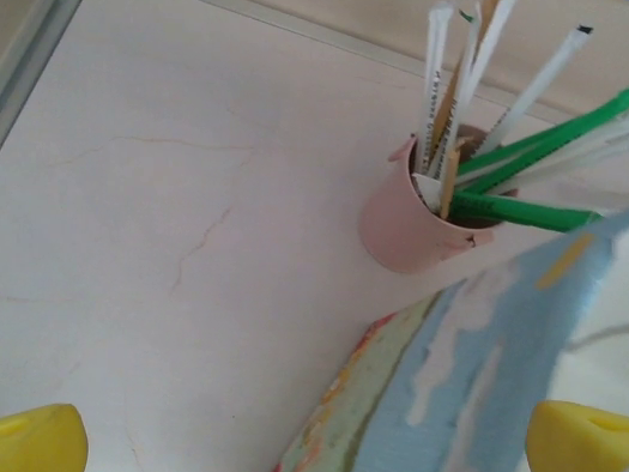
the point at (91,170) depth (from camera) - 41.3cm.
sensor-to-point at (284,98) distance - 48.5cm.
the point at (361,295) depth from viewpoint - 43.0cm.
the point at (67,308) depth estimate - 36.9cm.
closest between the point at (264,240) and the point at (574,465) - The point at (574,465).
